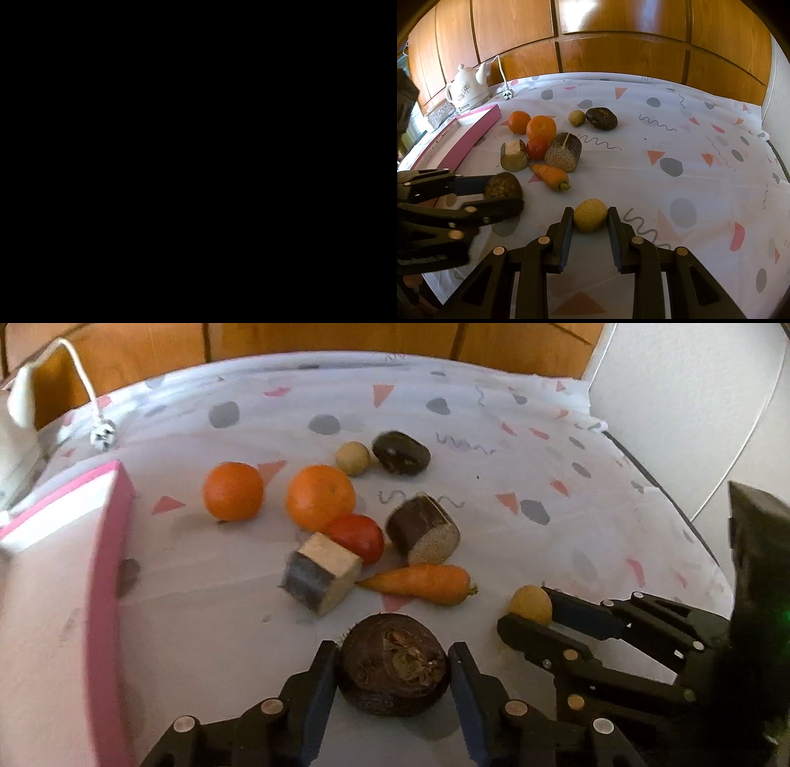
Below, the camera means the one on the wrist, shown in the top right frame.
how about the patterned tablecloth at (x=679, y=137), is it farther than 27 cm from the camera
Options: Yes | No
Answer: No
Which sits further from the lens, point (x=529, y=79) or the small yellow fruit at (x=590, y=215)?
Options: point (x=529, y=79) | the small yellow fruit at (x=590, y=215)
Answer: point (x=529, y=79)
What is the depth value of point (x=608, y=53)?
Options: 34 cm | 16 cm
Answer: 34 cm
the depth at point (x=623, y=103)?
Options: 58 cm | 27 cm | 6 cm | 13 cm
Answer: 27 cm
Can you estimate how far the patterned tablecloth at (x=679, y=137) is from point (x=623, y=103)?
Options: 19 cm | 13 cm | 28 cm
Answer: 13 cm
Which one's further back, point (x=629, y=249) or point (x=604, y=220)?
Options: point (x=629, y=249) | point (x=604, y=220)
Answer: point (x=604, y=220)
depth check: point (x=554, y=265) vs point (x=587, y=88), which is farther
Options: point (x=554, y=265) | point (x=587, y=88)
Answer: point (x=587, y=88)
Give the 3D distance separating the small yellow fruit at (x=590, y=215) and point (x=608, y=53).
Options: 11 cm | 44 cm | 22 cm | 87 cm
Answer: 44 cm
